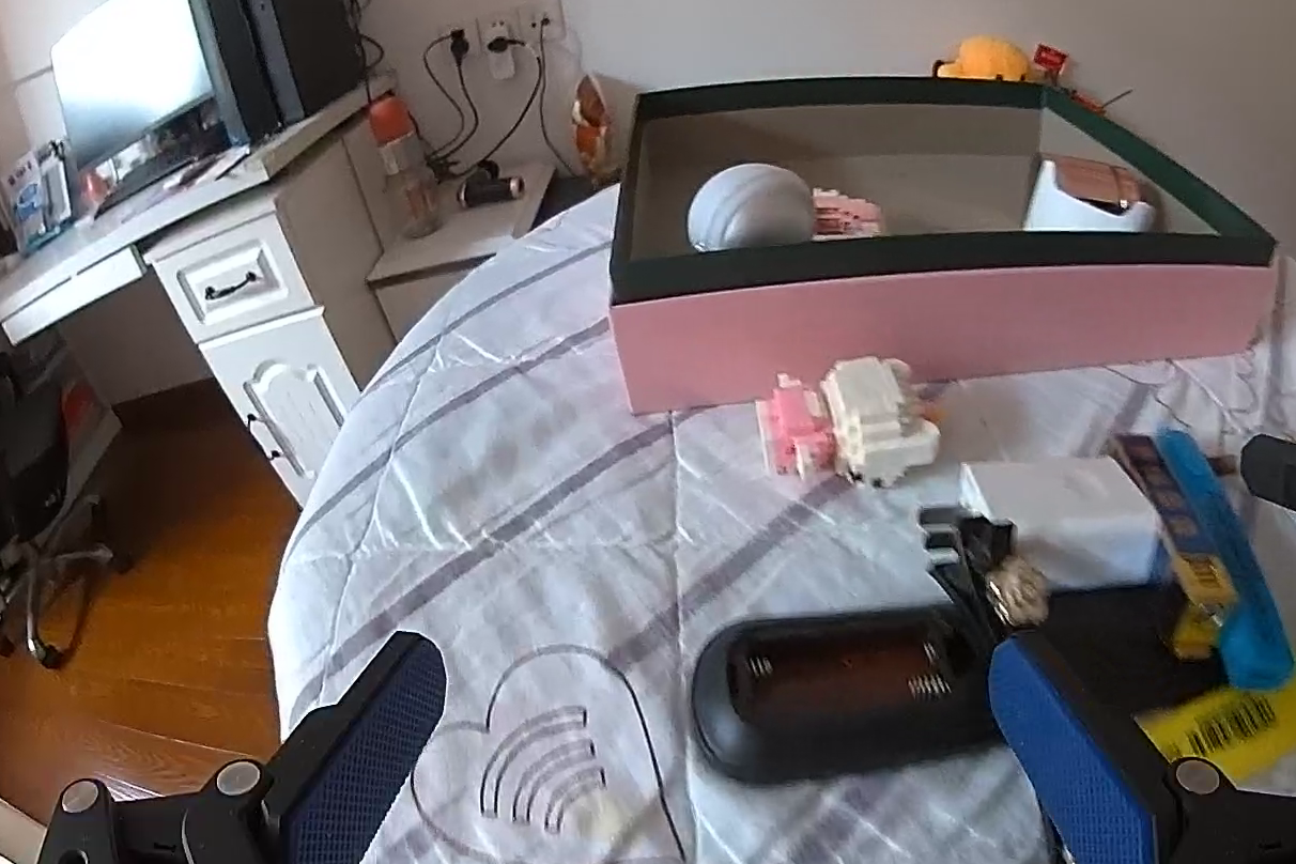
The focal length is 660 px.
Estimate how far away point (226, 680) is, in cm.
91.9
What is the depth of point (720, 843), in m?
0.125
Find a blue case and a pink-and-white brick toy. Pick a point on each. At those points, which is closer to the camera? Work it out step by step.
Blue case: at (1253, 614), depth ~ 12.0 cm
Pink-and-white brick toy: at (854, 429), depth ~ 18.7 cm
Comparison: 12.0 < 18.7
Answer: blue case
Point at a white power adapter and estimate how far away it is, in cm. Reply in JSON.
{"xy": [1058, 514], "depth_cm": 15.0}
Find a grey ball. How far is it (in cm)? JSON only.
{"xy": [742, 220], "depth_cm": 20.9}
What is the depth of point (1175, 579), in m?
0.130
